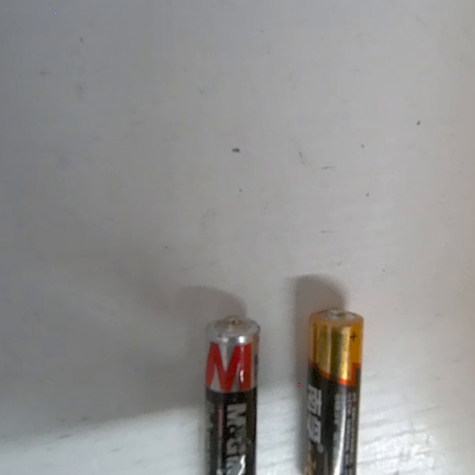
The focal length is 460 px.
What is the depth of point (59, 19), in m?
0.101
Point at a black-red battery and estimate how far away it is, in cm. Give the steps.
Position in the image: (230, 419)
Edges: (206, 419), (256, 420)
Size in the image = √((256 - 206)² + (420 - 419)²) = 50 px
True size ≈ 1.2 cm
Depth = focal length × true size / size in the image = 460 × 1.2 / 50 = 11.0 cm
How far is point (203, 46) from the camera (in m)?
0.107
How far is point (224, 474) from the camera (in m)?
0.114
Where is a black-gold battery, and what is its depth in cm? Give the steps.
Position in the image: (333, 410)
Edges: (306, 409), (359, 412)
Size in the image = √((359 - 306)² + (412 - 409)²) = 53 px
True size ≈ 1.3 cm
Depth = focal length × true size / size in the image = 460 × 1.3 / 53 = 11.3 cm
